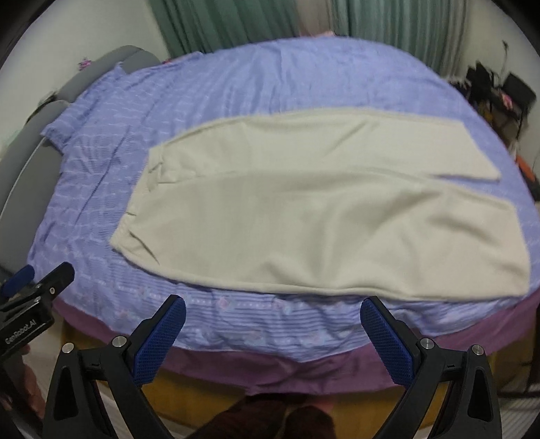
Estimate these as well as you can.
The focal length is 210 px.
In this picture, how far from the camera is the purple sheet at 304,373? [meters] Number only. 0.304
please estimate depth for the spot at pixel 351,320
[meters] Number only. 0.259
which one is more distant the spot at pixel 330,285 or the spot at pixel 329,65 spot at pixel 329,65
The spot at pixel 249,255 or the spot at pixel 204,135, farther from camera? spot at pixel 204,135
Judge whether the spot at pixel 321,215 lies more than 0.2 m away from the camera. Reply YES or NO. YES
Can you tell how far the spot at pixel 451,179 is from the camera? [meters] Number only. 0.322
